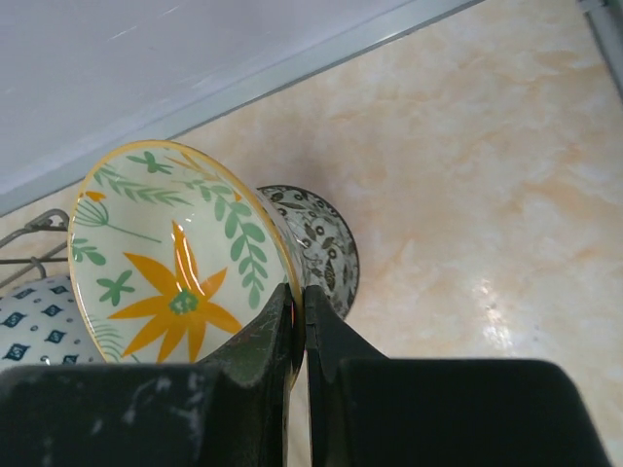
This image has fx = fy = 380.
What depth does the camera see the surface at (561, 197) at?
About 276 millimetres.
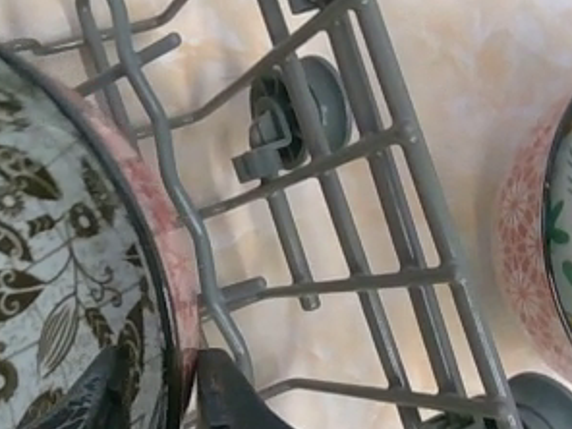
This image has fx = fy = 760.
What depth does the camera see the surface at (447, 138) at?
About 280 millimetres.
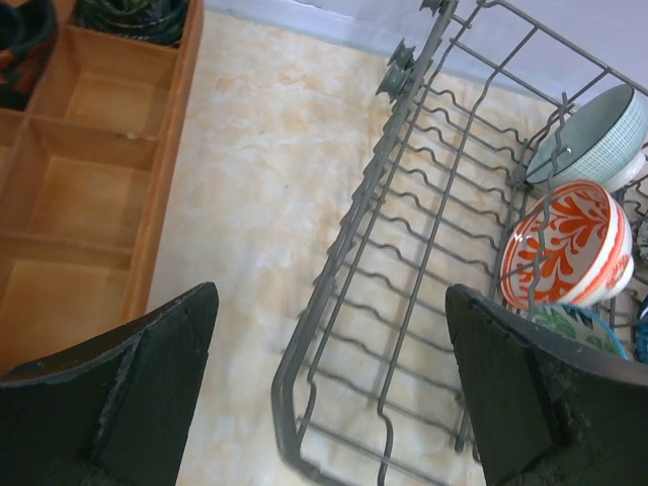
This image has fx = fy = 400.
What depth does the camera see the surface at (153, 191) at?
About 260 millimetres.
